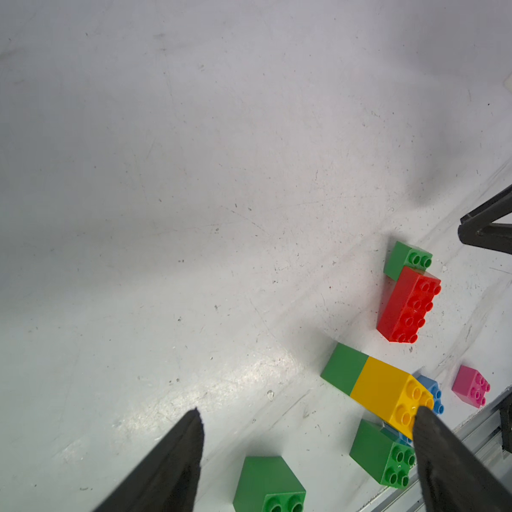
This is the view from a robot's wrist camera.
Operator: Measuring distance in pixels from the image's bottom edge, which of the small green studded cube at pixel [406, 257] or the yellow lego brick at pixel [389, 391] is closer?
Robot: the yellow lego brick
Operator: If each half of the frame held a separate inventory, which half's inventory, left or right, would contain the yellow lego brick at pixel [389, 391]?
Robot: right
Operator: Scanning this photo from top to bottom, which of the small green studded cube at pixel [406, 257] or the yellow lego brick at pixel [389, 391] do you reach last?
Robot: the yellow lego brick
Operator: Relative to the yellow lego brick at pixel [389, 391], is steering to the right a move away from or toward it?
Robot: toward
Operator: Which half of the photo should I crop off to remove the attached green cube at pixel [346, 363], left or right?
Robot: right
